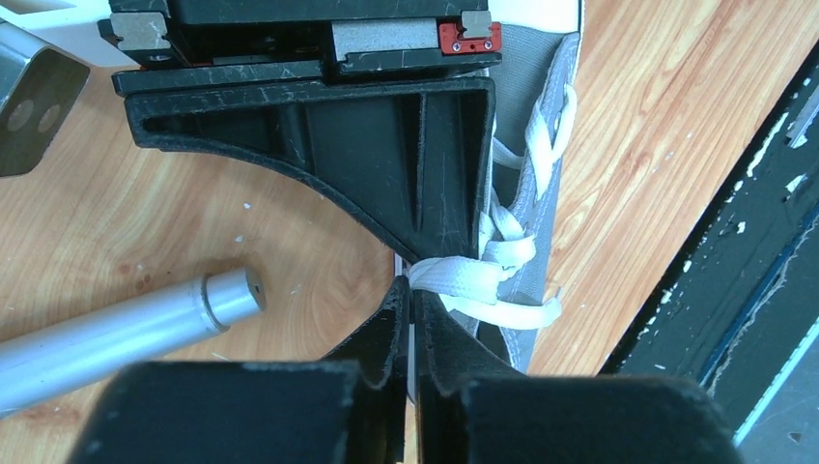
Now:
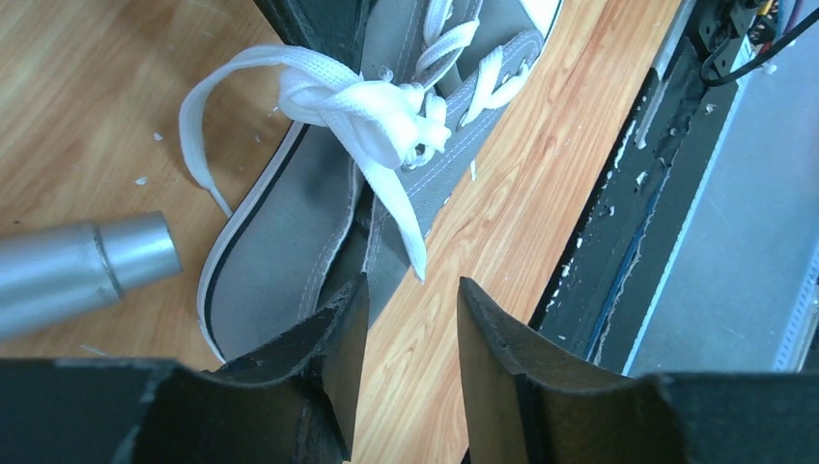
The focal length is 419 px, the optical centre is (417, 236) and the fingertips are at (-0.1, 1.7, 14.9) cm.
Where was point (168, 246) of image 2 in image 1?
[249, 297]
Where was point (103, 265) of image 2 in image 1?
[207, 312]
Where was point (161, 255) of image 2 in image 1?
[245, 304]
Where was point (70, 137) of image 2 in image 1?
[193, 212]
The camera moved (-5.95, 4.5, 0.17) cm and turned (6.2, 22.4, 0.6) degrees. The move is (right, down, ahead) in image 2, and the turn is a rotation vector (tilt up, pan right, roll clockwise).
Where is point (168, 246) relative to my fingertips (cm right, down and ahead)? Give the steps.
Same point in image 1: (249, 297)
Lens distortion: small
With the camera's turn undone = (249, 297) rotated by (-6.2, -22.4, -0.6) degrees = (1, 374)
Disparity in x = 1 - 168 = -167 px
Pixels from centre = 1 - 417 = -416 px
Depth = (focal length * move right - pixels from centre * move ahead) / disparity = (419 * (-5.95) - (-416) * 0.17) / (-167) = (-2493.05 - (-70.72)) / (-167) = -2422.33 / (-167) = 14.5 cm
Right of the camera = (x - centre x) * depth / focal length = (168 - 417) * 14.5 / 419 = -8.6 cm
Down from the camera = (y - centre y) * depth / focal length = (246 - 236) * 14.5 / 419 = 0.3 cm
Offset = (right, down, depth) - fingertips = (-8.6, 0.3, 14.5) - (-0.1, 1.7, 14.9) = (-8.5, -1.4, -0.4) cm
Would the fingertips close on that exact spot? no
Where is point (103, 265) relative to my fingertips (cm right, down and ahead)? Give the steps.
Same point in image 1: (207, 312)
Lens distortion: small
With the camera's turn undone = (207, 312) rotated by (-6.2, -22.4, -0.6) degrees = (-78, 403)
Disparity in x = -78 - 103 = -181 px
Pixels from centre = -78 - 417 = -495 px
Depth = (focal length * move right - pixels from centre * move ahead) / disparity = (419 * (-5.95) - (-495) * 0.17) / (-181) = (-2493.05 - (-84.15)) / (-181) = -2408.9 / (-181) = 13.3 cm
Right of the camera = (x - centre x) * depth / focal length = (103 - 417) * 13.3 / 419 = -10.0 cm
Down from the camera = (y - centre y) * depth / focal length = (265 - 236) * 13.3 / 419 = 0.9 cm
Offset = (right, down, depth) - fingertips = (-10.0, 0.9, 13.3) - (-0.1, 1.7, 14.9) = (-9.9, -0.8, -1.6) cm
Would the fingertips close on that exact spot? no
